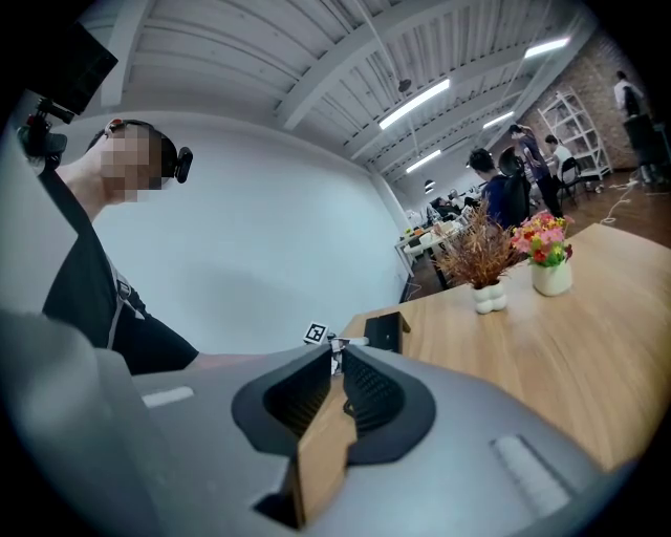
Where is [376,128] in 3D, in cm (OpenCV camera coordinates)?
(73.0, -251.9, 230.1)

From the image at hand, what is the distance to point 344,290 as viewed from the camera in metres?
1.419

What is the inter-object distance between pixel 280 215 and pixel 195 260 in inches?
27.53

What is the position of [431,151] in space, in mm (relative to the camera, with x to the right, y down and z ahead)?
(2869, -3490, 3755)

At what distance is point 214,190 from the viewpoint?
32.03 inches

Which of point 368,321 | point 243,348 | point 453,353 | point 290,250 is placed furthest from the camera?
point 290,250

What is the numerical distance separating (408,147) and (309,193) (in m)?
3.527

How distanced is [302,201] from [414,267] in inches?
110.87

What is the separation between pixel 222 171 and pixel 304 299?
3.616 ft

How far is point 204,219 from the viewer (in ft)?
2.399

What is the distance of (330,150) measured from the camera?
85.65 inches

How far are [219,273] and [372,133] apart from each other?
325.6cm

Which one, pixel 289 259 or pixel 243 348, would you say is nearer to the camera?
pixel 243 348

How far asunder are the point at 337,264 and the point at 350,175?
2.082 m

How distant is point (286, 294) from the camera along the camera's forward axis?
0.984 m

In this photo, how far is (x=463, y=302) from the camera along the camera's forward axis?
16.70 inches

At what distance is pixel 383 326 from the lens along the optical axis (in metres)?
0.432

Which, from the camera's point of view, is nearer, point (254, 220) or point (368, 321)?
point (368, 321)

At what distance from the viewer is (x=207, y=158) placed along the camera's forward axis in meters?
0.809

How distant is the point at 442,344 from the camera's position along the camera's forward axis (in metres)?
0.342

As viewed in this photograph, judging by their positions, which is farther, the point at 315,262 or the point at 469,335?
the point at 315,262

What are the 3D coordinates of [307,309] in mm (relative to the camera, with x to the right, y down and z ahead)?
(-201, 300, 1059)

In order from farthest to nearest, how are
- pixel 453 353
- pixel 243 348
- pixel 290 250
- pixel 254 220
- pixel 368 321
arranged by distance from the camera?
pixel 290 250
pixel 254 220
pixel 243 348
pixel 368 321
pixel 453 353
